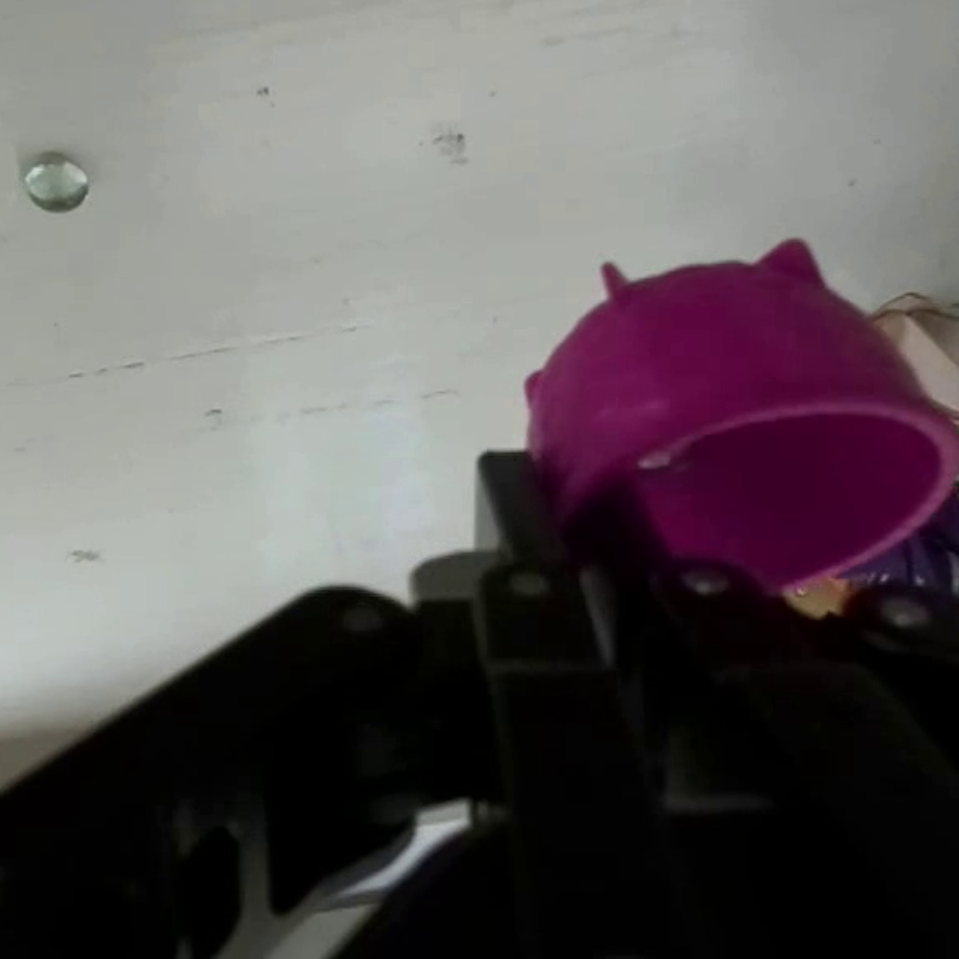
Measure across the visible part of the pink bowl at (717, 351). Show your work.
Actual span ≈ 5.1 cm
Edge pixels: (529, 452), (928, 396)
Apparent span = √((928 - 529)² + (452 - 396)²) = 403 px
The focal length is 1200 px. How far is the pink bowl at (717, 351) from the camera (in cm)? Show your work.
Distance = focal length · actual span / apparent span = 1200 · 5.1 / 403 = 15.2 cm
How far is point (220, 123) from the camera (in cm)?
36.8
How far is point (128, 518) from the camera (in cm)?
48.5
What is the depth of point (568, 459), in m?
0.16
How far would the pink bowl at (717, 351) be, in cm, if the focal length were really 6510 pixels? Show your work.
Distance = focal length · actual span / apparent span = 6510 · 5.1 / 403 = 82.4 cm
